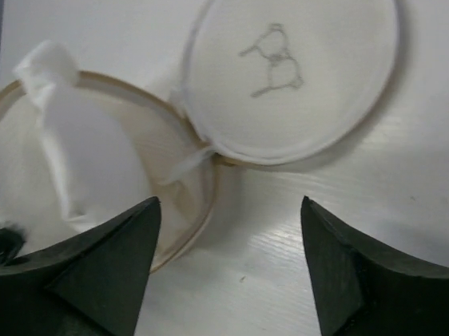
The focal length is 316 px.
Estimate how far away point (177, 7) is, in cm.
30.1
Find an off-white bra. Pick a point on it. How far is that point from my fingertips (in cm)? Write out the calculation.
Where the fingertips would meet: pixel (229, 207), depth ≈ 14.9 cm
Off-white bra: pixel (82, 158), depth ≈ 17.1 cm
Ahead = object depth - fingertip depth = 17.1 - 14.9 = 2.2 cm
Right of the fingertips ≈ -8.1 cm
Down from the fingertips ≈ -2.4 cm
Distance = √(ahead² + right² + down²) = √(2.2² + (-8.1)² + (-2.4)²) = 8.7 cm
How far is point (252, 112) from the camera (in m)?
0.239
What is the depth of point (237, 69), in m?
0.251
